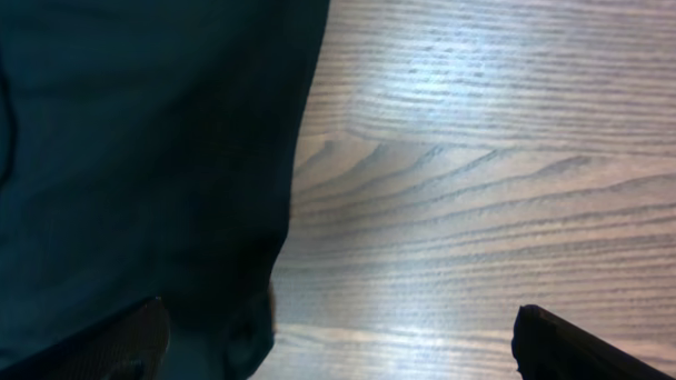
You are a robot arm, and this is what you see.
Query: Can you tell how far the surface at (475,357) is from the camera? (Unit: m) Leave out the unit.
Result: 0.241
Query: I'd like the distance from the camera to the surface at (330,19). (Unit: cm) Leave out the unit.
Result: 18.9
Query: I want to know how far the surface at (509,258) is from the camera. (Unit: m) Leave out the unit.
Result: 0.221
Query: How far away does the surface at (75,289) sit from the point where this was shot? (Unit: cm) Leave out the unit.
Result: 21.0
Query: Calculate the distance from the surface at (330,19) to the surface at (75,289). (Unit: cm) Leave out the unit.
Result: 21.1
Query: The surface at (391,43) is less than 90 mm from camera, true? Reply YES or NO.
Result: NO.
